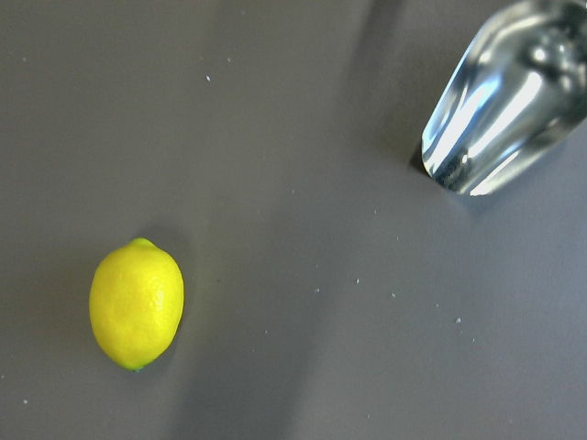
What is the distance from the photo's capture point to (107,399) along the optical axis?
339mm

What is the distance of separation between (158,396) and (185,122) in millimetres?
224

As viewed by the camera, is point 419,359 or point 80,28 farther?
point 80,28

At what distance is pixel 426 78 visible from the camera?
0.345m

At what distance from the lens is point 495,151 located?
0.318 m

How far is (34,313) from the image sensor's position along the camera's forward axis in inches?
13.77

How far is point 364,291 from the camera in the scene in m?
0.331

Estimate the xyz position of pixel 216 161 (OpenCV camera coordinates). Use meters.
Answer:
(-0.064, -0.047, 0.351)

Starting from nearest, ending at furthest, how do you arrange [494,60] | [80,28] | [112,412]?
[494,60] → [112,412] → [80,28]

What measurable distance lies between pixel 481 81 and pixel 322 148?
129mm

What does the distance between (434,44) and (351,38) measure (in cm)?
6.8

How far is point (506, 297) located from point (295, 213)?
0.572 feet

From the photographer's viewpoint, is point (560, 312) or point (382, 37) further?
point (382, 37)

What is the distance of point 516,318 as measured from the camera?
321 millimetres

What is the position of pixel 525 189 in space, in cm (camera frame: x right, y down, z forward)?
(17.9, -2.3, 33.0)

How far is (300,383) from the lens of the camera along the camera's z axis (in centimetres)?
32.8

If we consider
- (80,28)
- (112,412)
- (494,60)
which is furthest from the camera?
(80,28)

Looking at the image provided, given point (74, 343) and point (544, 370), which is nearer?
point (544, 370)

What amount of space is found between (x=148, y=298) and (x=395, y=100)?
243 millimetres

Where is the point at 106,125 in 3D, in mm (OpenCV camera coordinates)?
(-160, -80, 361)

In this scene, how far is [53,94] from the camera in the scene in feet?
1.205

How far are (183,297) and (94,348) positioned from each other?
0.294 ft

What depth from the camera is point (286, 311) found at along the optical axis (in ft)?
1.097
